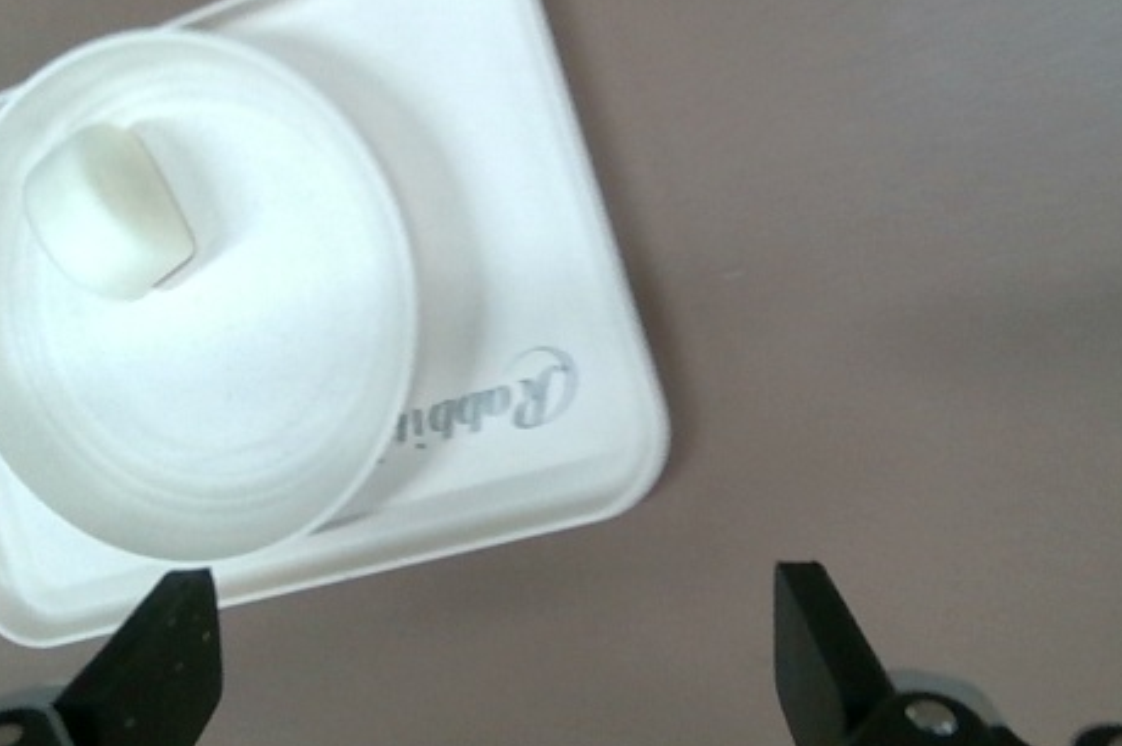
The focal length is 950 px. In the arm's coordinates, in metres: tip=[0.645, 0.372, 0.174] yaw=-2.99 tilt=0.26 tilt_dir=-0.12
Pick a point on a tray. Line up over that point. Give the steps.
Tray: at (567, 381)
Spot straight below the gripper: (646, 388)
Error right in the picture ≈ -0.028 m
Error up in the picture ≈ 0.001 m
Picture right, in the arm's axes = (cos(yaw), sin(yaw)) = (cos(-2.99), sin(-2.99)) = (-0.989, -0.151)
Picture up, in the arm's axes = (-sin(yaw), cos(yaw)) = (0.151, -0.989)
Move = error right × picture right + error up × picture up = -0.028 × (-0.989, -0.151) + 0.001 × (0.151, -0.989) = (0.028, 0.003) m
Target = tip + move = (0.645, 0.372) + (0.028, 0.003) = (0.673, 0.375) m
Distance to move = √(0.028² + 0.003²) = 0.028 m
Lined up before moving (within 0.02 m)? 0.028 ≥ 0.02, so no
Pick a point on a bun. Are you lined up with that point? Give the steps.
Bun: at (110, 210)
Spot straight below the gripper: (646, 388)
Error right in the picture ≈ -0.182 m
Error up in the picture ≈ 0.063 m
Picture right, in the arm's axes = (cos(yaw), sin(yaw)) = (cos(-2.99), sin(-2.99)) = (-0.989, -0.151)
Picture up, in the arm's axes = (-sin(yaw), cos(yaw)) = (0.151, -0.989)
Move = error right × picture right + error up × picture up = -0.182 × (-0.989, -0.151) + 0.063 × (0.151, -0.989) = (0.190, -0.035) m
Target = tip + move = (0.645, 0.372) + (0.190, -0.035) = (0.835, 0.337) m
Distance to move = √(0.190² + (-0.035)²) = 0.193 m
Lined up (within 0.02 m)? 0.193 ≥ 0.02, so no
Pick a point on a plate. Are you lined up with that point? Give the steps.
Plate: at (240, 381)
Spot straight below the gripper: (646, 388)
Error right in the picture ≈ -0.157 m
Error up in the picture ≈ -0.003 m
Picture right, in the arm's axes = (cos(yaw), sin(yaw)) = (cos(-2.99), sin(-2.99)) = (-0.989, -0.151)
Picture up, in the arm's axes = (-sin(yaw), cos(yaw)) = (0.151, -0.989)
Move = error right × picture right + error up × picture up = -0.157 × (-0.989, -0.151) + (-0.003) × (0.151, -0.989) = (0.155, 0.027) m
Target = tip + move = (0.645, 0.372) + (0.155, 0.027) = (0.800, 0.399) m
Distance to move = √(0.155² + 0.027²) = 0.157 m
Lined up (within 0.02 m)? 0.157 ≥ 0.02, so no
